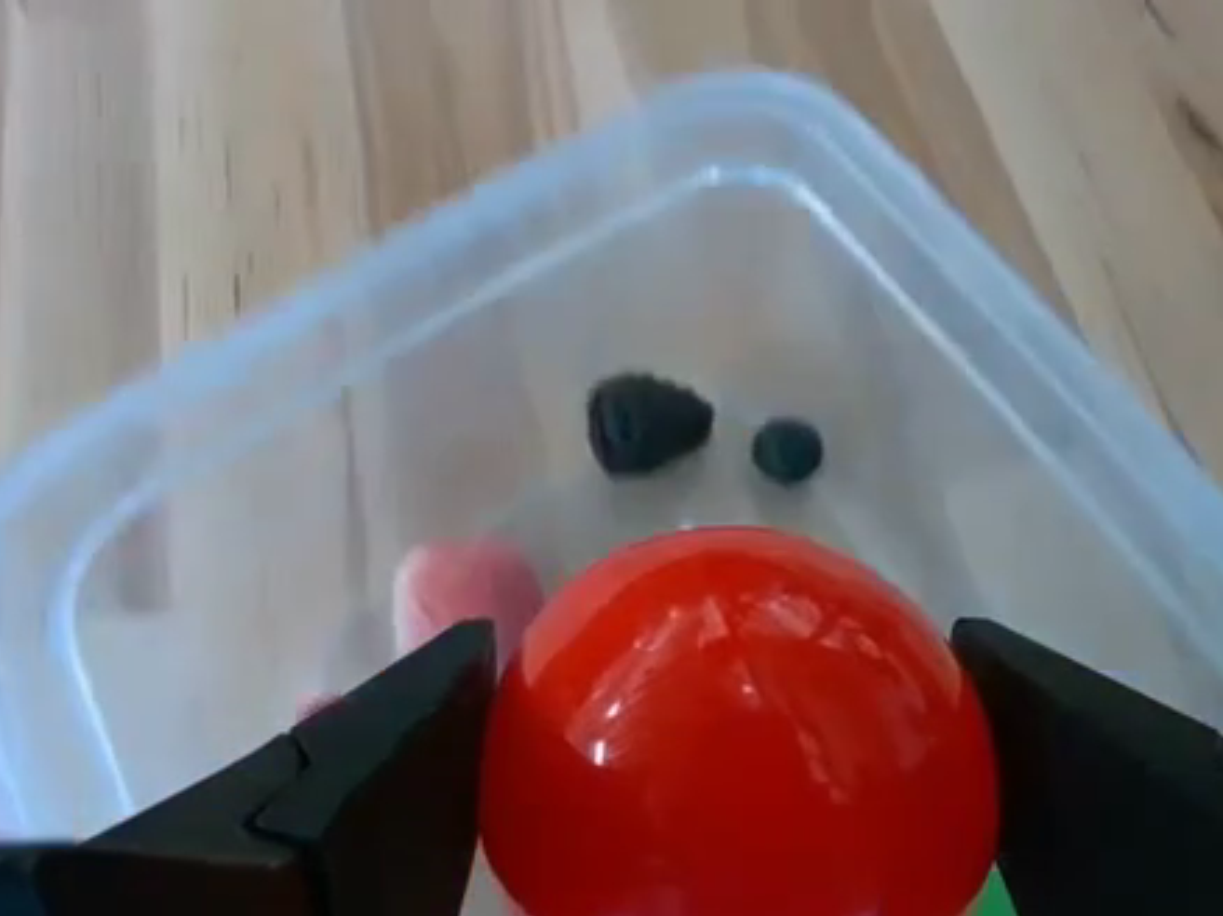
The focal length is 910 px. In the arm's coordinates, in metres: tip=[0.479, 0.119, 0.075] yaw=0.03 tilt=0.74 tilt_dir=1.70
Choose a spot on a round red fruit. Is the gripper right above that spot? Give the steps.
Round red fruit: pixel (738, 769)
Spot straight below the gripper: (743, 669)
Error right in the image ≈ 0.000 m
Error up in the image ≈ -0.015 m
Image right, in the arm's axes = (cos(yaw), sin(yaw)) = (cos(0.03), sin(0.03)) = (1.000, 0.030)
Image up, in the arm's axes = (-sin(yaw), cos(yaw)) = (-0.030, 1.000)
Move = error right × image right + error up × image up = 0.000 × (1.000, 0.030) + (-0.015) × (-0.030, 1.000) = (0.000, -0.015) m
New position = tip + move = (0.479, 0.119) + (0.000, -0.015) = (0.479, 0.104) m
Distance to move = √(0.000² + (-0.015)²) = 0.015 m
Lined up (within 0.02 m)? 0.015 < 0.02, so yes
